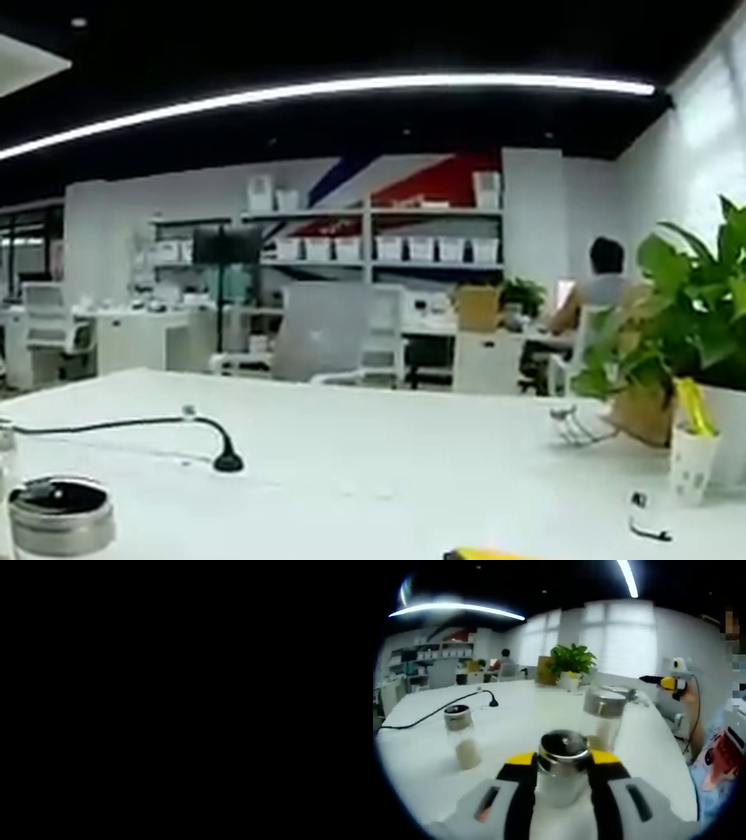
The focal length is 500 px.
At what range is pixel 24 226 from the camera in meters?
4.64

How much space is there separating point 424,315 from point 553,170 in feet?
9.67

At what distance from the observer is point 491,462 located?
66.5cm

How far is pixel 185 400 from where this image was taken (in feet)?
3.02

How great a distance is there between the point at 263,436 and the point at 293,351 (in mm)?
1392

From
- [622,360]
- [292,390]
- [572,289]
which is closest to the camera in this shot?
[622,360]

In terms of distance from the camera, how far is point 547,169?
205.00 inches

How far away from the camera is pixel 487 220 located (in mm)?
5201

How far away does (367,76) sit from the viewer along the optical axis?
3548 mm

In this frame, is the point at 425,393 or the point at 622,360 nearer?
the point at 622,360

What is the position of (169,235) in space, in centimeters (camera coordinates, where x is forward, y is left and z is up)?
(538.6, 231.6, 54.8)

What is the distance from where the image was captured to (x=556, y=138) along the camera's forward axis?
17.072 feet

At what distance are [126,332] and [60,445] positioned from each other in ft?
10.42

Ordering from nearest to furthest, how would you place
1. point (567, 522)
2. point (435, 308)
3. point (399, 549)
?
point (399, 549), point (567, 522), point (435, 308)

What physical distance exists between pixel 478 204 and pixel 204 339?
310.3 cm

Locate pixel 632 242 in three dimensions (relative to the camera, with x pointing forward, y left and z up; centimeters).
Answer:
(467.5, -272.4, 44.1)

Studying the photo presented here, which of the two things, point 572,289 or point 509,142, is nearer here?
point 572,289

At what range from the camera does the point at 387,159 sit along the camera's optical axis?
215.17 inches

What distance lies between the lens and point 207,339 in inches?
169.62

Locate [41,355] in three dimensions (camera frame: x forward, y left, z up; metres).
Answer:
(3.350, 2.647, -0.586)

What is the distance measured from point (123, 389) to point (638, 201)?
4.92 metres

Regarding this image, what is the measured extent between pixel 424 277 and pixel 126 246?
11.094 feet
